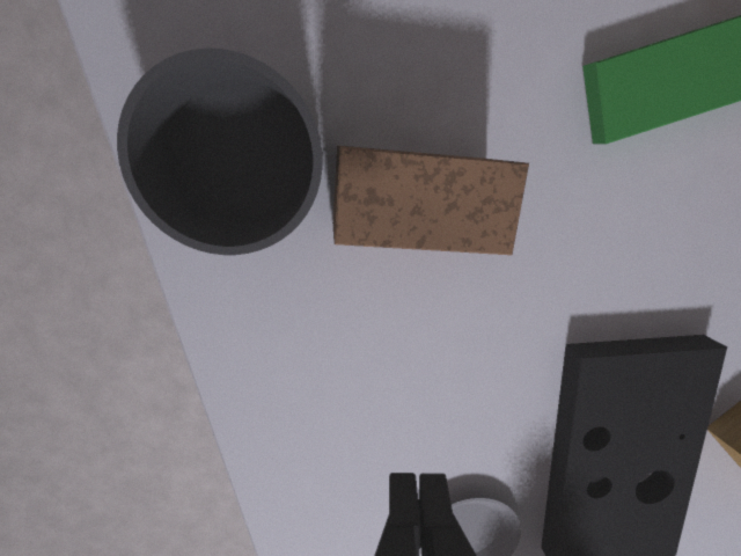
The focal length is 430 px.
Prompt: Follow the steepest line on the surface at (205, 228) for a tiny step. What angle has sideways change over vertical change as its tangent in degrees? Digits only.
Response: 1

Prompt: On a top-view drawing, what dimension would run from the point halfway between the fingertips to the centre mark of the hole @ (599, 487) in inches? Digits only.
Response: 7

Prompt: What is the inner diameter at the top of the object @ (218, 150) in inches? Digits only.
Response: 3

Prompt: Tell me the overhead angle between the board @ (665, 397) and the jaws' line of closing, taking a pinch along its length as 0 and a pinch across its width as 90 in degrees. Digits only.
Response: 89

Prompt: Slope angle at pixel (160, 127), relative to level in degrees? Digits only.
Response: 89

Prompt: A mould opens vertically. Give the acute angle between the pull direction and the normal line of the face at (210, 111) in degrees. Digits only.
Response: 0

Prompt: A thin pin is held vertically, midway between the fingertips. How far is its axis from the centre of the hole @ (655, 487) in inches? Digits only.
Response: 9

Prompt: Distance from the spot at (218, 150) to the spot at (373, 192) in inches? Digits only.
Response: 3

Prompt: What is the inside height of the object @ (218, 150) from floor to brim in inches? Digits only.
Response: 2

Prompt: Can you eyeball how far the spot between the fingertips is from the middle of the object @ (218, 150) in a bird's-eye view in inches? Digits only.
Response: 4

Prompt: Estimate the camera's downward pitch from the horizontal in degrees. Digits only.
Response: 72

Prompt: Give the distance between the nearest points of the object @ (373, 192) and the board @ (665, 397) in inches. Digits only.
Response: 4

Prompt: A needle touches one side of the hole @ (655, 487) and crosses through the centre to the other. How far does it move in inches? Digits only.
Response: 1

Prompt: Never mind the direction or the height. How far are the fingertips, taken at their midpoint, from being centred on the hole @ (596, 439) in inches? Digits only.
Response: 6

